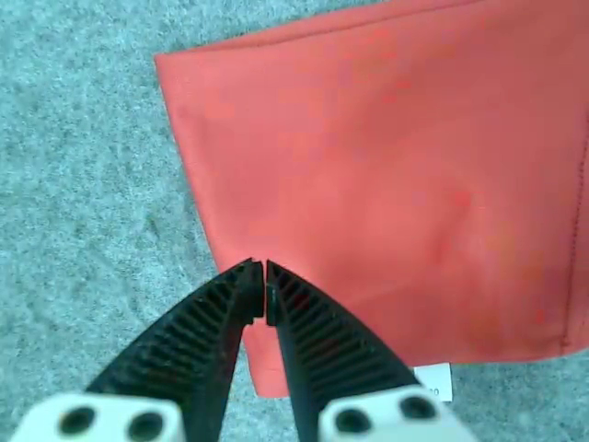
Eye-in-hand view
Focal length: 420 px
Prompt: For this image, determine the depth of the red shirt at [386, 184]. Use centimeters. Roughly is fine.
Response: 17 cm

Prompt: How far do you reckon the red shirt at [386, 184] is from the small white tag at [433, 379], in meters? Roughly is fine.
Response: 0.10 m

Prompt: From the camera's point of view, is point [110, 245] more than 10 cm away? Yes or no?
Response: yes

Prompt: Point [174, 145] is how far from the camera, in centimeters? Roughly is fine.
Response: 18 cm

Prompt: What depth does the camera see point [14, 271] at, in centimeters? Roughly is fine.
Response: 20 cm

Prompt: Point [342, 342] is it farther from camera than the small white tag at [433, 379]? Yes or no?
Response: no

